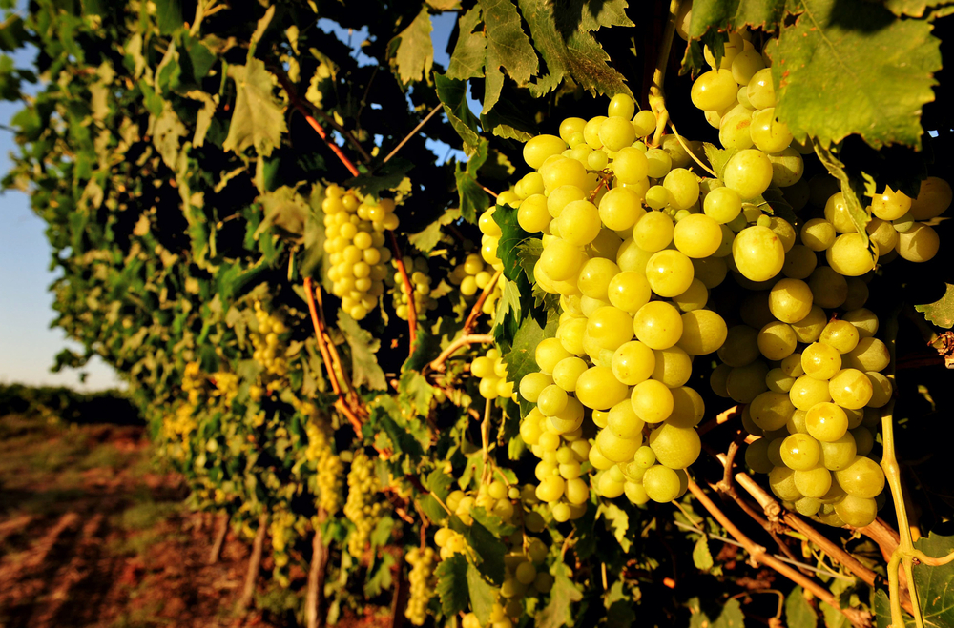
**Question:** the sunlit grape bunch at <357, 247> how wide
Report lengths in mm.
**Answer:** 81 millimetres

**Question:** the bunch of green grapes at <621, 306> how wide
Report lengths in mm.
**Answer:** 115 millimetres

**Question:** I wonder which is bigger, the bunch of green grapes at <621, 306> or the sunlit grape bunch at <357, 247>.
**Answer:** the bunch of green grapes

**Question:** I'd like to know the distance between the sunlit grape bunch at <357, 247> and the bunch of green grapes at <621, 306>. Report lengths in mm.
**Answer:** 465 millimetres

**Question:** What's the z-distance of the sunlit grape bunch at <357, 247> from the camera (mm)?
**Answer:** 746 millimetres

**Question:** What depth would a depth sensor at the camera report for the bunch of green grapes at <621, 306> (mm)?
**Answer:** 352 millimetres

